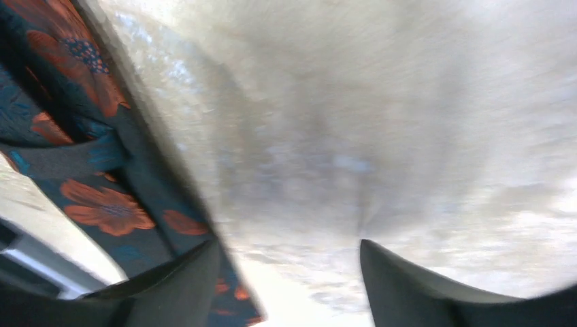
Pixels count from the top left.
Q1. Looking down the gripper's axis, how far ahead of the tips is the fabric at pixel 123,197? Measure in millimeters. No need to be exact. Spell it out.
A1. six millimetres

Q2. The fabric at pixel 123,197, relative to the gripper: left side or right side?
A2. left

